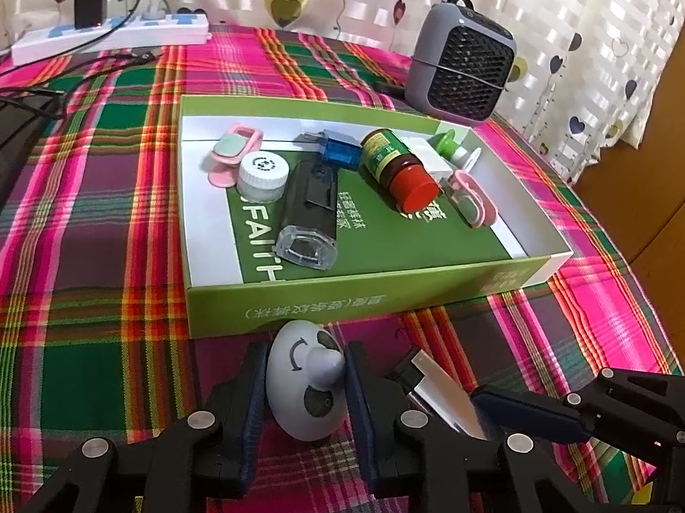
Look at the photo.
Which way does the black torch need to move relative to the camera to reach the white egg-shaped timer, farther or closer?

Closer

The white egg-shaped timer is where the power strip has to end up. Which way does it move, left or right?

Right

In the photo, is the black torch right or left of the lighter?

Left

